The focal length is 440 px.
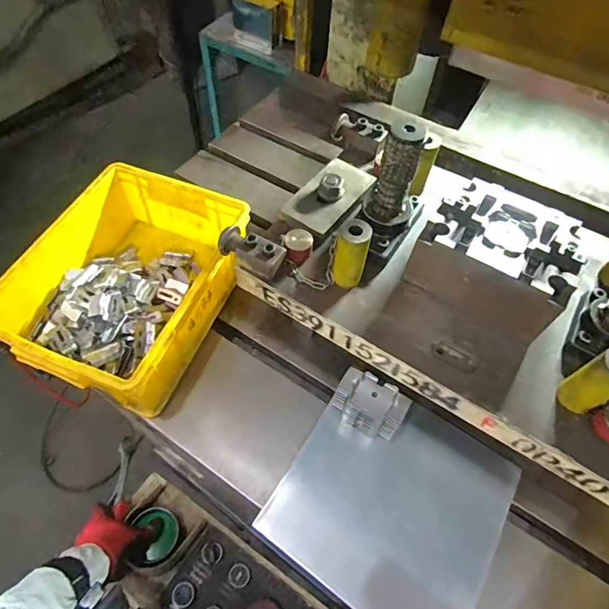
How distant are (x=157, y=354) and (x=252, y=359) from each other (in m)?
0.165

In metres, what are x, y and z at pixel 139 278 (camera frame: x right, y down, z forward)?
(-0.267, -0.043, 0.696)

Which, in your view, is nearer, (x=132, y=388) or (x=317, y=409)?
(x=132, y=388)

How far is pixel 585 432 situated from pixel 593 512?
0.146 metres

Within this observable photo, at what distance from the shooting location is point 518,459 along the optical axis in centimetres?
61.0

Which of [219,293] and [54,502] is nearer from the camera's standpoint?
[219,293]

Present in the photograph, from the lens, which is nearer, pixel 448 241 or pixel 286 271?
pixel 448 241

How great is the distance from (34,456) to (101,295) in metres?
1.396

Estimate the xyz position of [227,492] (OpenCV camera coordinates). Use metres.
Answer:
(-0.152, 0.370, 0.870)

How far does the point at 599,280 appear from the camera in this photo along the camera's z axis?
63.0 cm

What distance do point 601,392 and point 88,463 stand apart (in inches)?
71.68

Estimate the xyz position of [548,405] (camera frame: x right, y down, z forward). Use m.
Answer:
(0.281, 0.116, 0.520)

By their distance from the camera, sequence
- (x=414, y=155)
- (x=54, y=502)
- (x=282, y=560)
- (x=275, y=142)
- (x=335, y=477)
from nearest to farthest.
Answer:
(x=414, y=155)
(x=335, y=477)
(x=282, y=560)
(x=275, y=142)
(x=54, y=502)

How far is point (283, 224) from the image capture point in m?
0.671

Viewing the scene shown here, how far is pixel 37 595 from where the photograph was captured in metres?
0.436

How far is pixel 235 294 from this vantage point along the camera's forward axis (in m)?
0.781

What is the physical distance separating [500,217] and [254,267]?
0.321m

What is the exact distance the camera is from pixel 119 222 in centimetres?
75.9

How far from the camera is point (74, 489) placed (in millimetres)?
1749

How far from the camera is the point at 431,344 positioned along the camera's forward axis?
57.6cm

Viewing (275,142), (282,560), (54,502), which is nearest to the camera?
(282,560)

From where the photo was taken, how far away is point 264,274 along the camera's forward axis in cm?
58.7

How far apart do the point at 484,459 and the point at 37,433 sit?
1669 mm
